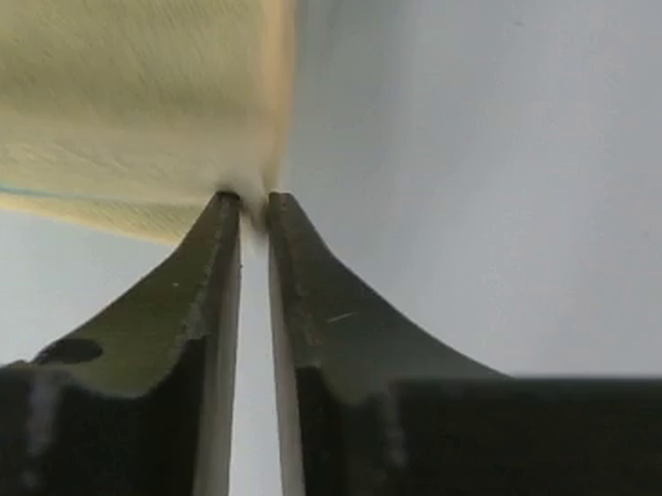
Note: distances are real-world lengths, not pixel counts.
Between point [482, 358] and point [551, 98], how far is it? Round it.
about 8 centimeters
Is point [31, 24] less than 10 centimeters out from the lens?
nope
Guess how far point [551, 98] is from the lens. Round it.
about 19 centimeters
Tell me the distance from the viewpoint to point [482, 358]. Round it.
about 22 centimeters
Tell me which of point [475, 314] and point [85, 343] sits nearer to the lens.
point [85, 343]
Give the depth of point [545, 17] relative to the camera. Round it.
about 18 centimeters
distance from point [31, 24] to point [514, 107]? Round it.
about 14 centimeters
